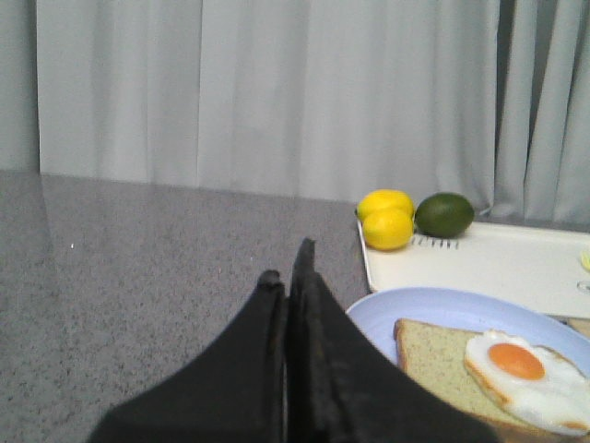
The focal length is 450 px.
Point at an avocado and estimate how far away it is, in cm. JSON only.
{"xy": [445, 214], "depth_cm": 63.9}
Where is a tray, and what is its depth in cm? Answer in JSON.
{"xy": [529, 268], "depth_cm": 58.8}
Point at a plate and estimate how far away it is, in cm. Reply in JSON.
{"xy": [452, 308], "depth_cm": 44.5}
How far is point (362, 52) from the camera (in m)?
0.733
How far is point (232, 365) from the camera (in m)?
0.073
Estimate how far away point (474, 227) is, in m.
0.706
